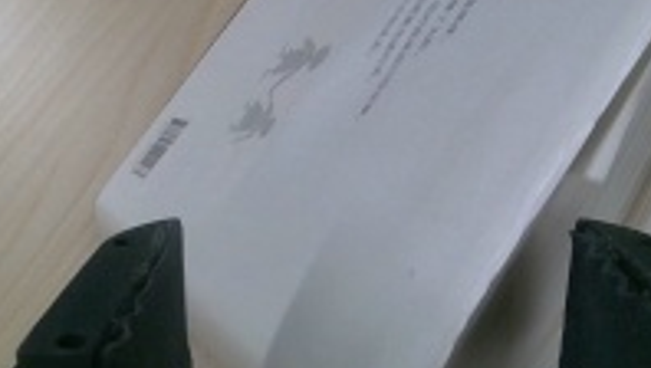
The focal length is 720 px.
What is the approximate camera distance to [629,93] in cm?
13.7

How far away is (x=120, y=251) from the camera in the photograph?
93 millimetres

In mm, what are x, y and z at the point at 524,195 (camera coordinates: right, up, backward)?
(36, -2, -131)

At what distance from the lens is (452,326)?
0.406ft

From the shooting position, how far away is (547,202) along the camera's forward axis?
0.130 meters

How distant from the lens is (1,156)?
337mm

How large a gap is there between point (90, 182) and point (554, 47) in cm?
23.1

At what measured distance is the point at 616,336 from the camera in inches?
3.32

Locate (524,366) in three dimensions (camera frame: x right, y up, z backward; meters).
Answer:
(0.038, -0.035, -0.134)

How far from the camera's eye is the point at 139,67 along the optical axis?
352 millimetres

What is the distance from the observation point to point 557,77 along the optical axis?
0.482 feet

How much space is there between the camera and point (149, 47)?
357 millimetres

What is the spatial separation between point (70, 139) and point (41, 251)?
0.190 ft

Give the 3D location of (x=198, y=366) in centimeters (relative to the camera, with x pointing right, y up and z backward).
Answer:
(-4.9, -7.0, -27.0)

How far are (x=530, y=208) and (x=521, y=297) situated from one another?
1.7cm

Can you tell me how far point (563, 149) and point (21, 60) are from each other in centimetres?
31.2
